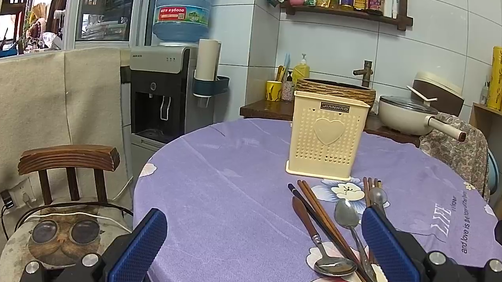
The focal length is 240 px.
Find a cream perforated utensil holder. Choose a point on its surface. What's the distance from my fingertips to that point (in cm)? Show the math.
Where the fingertips would meet: at (264, 202), depth ≈ 13.1 cm
Cream perforated utensil holder: at (328, 125), depth ≈ 43.0 cm
Ahead = object depth - fingertip depth = 43.0 - 13.1 = 29.9 cm
Right of the fingertips ≈ 11.5 cm
Down from the fingertips ≈ -6.0 cm
Total distance = sqrt(ahead^2 + right^2 + down^2) = sqrt(29.9^2 + 11.5^2 + (-6.0)^2) = 32.6 cm
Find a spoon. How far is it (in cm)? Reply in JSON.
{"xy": [328, 266], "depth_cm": 23.3}
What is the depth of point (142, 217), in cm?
28.6
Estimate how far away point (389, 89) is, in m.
1.246
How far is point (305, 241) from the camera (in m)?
0.286
